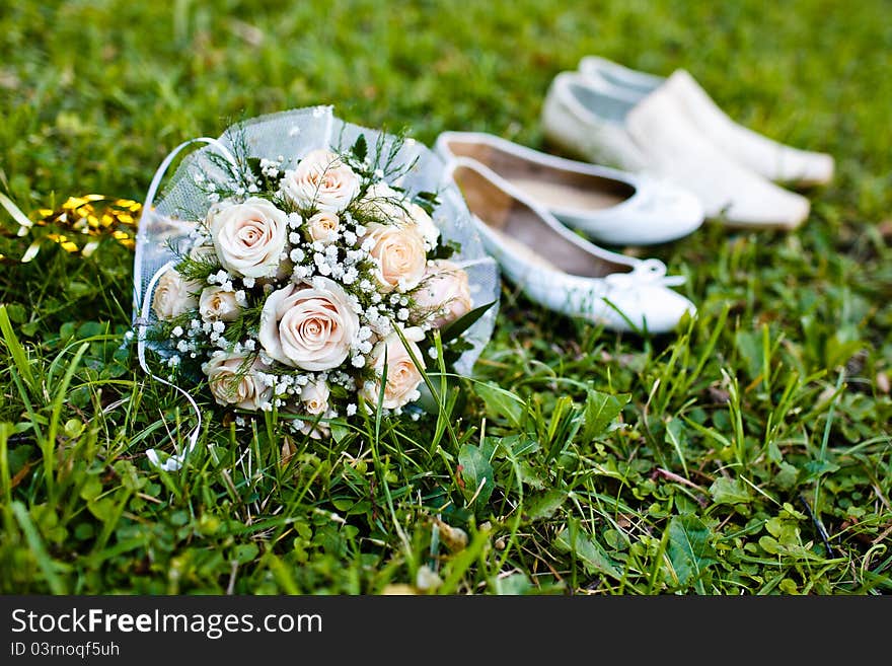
The vector from the white tulle wrap @ (270, 146) to the white bridal shoe @ (664, 151) has a length of 420 mm.
The real width of the white tulle wrap is roughly 234 mm.
The width of the wedding bouquet is 215 mm.
